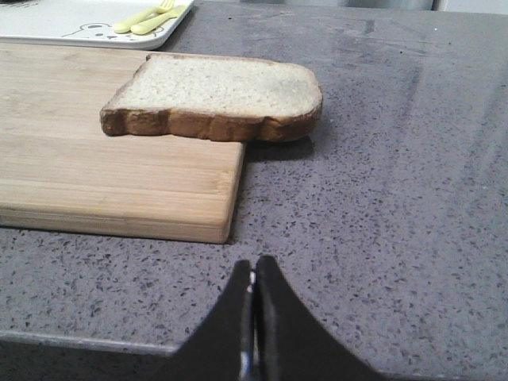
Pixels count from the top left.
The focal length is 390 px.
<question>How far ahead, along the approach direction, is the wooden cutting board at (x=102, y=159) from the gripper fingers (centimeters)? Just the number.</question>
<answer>11.7</answer>
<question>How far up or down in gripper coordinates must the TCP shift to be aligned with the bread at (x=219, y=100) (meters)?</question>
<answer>0.030 up</answer>
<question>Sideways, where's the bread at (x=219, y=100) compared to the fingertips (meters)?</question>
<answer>0.025 left</answer>
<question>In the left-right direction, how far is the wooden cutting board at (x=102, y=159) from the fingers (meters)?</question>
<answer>0.089 left</answer>
